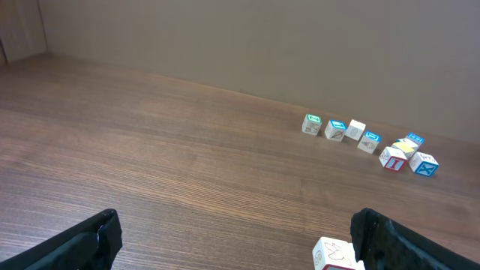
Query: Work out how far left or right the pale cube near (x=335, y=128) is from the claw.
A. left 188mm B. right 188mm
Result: B
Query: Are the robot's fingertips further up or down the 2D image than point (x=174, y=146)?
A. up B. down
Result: B
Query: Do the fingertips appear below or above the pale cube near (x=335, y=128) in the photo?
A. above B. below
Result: B
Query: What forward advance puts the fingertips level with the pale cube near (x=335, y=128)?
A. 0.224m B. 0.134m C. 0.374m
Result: C
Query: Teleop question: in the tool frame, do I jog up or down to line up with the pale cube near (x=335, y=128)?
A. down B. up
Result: A
